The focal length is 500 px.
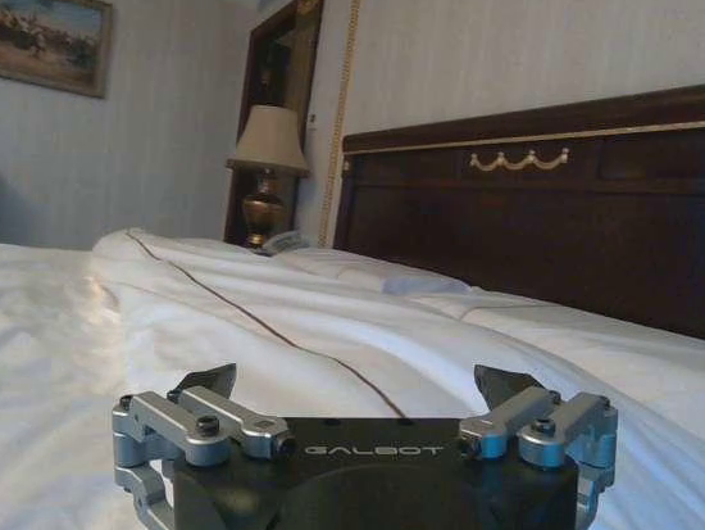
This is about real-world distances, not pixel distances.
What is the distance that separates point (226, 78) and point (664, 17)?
3.050m

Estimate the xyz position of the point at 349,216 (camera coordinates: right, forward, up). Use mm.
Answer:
(-15, 2194, 211)

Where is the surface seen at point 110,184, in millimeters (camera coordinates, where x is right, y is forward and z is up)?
(-1638, 3323, 547)

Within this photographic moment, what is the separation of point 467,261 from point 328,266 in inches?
17.19

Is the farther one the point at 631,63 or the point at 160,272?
the point at 631,63

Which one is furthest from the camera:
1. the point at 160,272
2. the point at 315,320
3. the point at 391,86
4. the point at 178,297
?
the point at 391,86

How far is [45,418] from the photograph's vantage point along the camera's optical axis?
1.346ft

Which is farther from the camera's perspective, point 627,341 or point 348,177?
point 348,177

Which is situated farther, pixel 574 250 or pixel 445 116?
pixel 445 116

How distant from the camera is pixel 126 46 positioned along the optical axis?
3245 millimetres

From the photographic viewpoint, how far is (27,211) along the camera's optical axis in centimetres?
309.4

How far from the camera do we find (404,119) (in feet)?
6.513

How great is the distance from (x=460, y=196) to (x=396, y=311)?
1.141 meters

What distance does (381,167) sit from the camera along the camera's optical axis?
6.639 feet

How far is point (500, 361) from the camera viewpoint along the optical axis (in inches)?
17.89

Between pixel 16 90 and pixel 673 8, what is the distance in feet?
11.048

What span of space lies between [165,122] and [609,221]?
307.6cm

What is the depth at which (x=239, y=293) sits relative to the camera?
0.700 meters

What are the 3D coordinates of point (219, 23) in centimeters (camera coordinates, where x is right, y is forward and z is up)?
(-95.2, 353.4, 173.2)

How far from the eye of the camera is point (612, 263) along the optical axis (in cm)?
120.5

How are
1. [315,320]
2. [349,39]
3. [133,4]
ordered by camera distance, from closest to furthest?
[315,320], [349,39], [133,4]

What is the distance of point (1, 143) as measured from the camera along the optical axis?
296.9 centimetres

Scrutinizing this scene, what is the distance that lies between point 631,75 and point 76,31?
3.216 m
